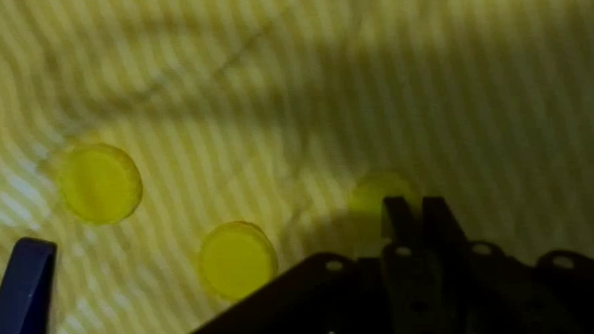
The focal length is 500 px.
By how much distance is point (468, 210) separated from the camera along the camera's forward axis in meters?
0.177

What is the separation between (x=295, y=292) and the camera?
10.9 cm

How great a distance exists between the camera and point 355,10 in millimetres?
170

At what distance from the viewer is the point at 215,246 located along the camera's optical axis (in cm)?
20.0

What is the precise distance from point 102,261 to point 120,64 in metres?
0.083

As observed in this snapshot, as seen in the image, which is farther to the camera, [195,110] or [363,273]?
[195,110]

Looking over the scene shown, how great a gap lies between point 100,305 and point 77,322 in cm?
1.4

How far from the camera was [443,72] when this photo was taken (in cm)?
16.9

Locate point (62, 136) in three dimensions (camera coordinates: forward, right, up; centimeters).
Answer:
(19.8, -9.0, 1.2)

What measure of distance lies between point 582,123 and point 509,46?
0.118 ft

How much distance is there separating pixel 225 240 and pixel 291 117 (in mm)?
56

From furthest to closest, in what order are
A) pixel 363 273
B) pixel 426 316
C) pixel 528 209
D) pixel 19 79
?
pixel 19 79, pixel 528 209, pixel 363 273, pixel 426 316

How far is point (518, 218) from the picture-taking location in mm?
174

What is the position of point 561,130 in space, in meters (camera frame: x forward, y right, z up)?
(0.164, 0.090, 0.012)

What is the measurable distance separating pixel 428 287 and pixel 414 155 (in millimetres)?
81

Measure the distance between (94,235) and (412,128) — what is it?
0.448ft

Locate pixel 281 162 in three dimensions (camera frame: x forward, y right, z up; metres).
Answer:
(0.188, -0.006, 0.002)

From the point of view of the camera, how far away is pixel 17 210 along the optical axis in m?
0.212

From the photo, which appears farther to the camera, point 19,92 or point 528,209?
point 19,92

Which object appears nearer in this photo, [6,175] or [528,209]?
[528,209]

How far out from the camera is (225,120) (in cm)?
18.8

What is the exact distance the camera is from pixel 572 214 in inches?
6.69

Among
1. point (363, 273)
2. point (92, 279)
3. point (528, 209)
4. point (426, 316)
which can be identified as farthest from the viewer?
point (92, 279)
